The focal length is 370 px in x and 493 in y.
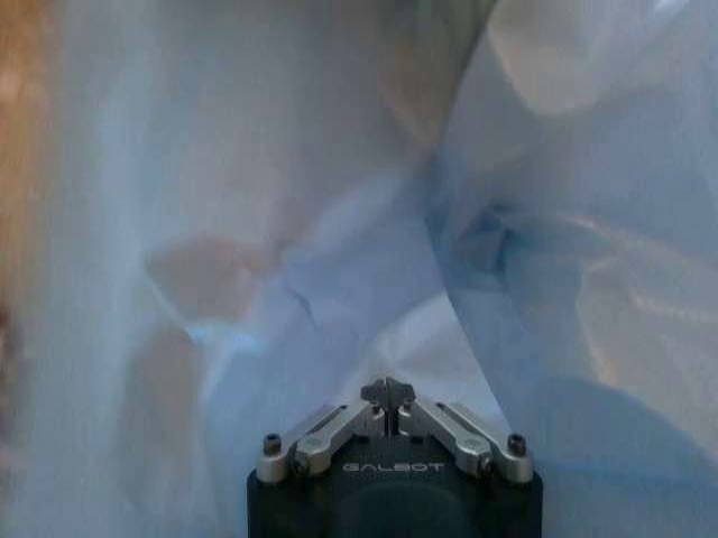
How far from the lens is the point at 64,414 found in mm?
376
